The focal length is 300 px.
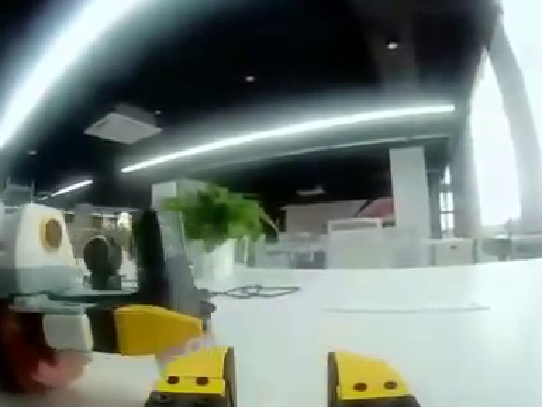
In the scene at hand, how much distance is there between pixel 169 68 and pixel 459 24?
2936mm

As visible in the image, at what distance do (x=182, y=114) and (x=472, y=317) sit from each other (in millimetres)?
3941

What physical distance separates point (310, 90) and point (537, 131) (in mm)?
2475

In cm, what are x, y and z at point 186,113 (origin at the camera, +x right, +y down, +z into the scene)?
(-112.3, -118.3, 371.0)

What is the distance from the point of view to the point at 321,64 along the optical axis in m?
2.840

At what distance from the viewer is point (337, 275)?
2.967 feet

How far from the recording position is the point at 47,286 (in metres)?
0.169

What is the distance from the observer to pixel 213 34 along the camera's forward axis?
2401mm

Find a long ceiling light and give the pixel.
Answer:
(279,130)

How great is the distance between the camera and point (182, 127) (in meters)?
4.040

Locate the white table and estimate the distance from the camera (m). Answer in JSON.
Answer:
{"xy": [532, 327], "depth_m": 0.232}

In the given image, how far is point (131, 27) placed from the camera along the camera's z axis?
213.6 centimetres

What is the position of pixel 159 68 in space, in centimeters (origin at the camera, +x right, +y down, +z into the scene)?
(-119.6, -142.5, 278.3)

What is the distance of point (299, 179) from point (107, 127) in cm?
336.0

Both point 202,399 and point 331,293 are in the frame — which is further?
point 331,293

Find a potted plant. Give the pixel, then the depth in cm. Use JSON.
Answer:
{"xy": [220, 221], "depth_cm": 90.0}

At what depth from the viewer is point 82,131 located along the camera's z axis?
376.9 centimetres

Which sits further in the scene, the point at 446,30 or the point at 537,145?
the point at 446,30

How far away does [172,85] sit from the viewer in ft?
10.173

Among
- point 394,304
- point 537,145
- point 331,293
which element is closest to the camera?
point 394,304
